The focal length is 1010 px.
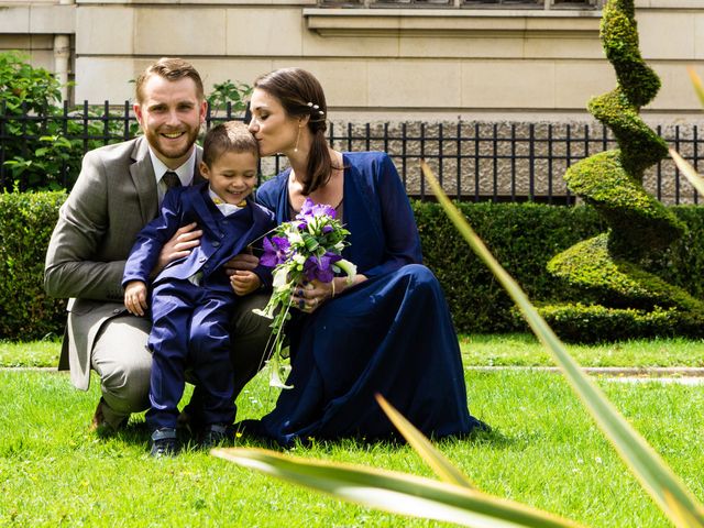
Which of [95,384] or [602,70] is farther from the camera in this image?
[602,70]

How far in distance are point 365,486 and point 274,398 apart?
4.94 m

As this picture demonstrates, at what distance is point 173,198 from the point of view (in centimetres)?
462

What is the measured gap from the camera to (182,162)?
15.8 ft

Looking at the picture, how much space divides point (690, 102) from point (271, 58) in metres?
5.79

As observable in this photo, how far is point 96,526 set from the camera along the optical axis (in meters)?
3.12

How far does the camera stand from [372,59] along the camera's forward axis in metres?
13.9

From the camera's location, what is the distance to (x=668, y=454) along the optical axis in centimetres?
433

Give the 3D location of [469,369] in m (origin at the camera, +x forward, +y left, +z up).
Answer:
(7.58, -0.88, -0.79)

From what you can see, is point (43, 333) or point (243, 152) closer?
point (243, 152)

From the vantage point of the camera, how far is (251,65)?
13.9 meters

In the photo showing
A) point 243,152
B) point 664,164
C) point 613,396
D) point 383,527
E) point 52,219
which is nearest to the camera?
point 383,527

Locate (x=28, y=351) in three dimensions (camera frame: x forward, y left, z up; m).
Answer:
(8.47, 2.72, -0.73)

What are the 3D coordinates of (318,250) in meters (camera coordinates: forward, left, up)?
(4.34, 0.14, 0.06)

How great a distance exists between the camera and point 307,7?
45.2 feet

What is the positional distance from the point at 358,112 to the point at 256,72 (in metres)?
1.50

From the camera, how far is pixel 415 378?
4.54m

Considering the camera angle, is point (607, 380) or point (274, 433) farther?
point (607, 380)

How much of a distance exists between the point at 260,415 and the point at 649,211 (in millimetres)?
5630

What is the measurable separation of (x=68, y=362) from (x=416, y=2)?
10144mm

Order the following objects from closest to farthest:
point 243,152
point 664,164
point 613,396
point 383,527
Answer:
point 383,527, point 243,152, point 613,396, point 664,164

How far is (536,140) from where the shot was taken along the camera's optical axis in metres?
11.3

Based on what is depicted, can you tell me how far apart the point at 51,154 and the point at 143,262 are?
6807mm
